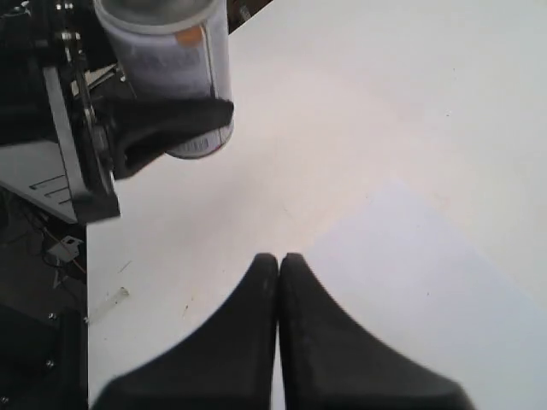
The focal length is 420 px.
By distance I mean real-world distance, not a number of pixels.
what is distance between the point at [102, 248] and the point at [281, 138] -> 323 mm
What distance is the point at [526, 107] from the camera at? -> 404 mm
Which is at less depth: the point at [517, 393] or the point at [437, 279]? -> the point at [517, 393]
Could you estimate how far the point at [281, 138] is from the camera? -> 578 mm
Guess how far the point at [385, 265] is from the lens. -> 379 mm
